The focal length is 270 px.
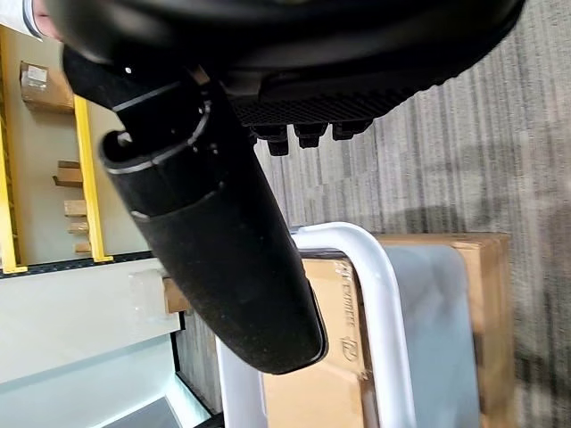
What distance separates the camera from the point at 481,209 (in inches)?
22.23

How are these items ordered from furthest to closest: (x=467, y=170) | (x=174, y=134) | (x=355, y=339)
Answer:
1. (x=467, y=170)
2. (x=355, y=339)
3. (x=174, y=134)

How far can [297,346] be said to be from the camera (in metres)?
0.09

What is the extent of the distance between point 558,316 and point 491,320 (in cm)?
13.7

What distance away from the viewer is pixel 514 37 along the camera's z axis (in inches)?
19.81

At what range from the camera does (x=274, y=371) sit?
3.75 inches

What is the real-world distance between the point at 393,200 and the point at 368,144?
180mm

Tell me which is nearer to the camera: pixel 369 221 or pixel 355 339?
pixel 355 339

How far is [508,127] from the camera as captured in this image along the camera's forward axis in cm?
52.2

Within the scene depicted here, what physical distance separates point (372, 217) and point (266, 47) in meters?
0.77

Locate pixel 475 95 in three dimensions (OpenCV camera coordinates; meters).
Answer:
(0.398, -0.267, 0.562)

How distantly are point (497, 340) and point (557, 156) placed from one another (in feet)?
1.12

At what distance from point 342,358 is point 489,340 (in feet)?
0.94

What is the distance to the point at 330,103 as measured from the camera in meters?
0.07

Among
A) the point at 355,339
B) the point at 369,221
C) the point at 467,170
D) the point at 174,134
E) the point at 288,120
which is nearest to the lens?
the point at 174,134

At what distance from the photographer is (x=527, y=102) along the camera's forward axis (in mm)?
496

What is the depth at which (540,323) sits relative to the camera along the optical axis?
19.62 inches

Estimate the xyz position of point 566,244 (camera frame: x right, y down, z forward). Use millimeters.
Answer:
(492, 38, 465)

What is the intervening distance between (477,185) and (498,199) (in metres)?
0.05

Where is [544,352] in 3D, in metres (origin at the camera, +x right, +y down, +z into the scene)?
(0.486, 0.242, 0.495)

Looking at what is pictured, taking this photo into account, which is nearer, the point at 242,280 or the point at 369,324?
the point at 242,280

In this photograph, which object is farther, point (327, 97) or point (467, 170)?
point (467, 170)

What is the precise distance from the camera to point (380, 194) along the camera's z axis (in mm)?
750
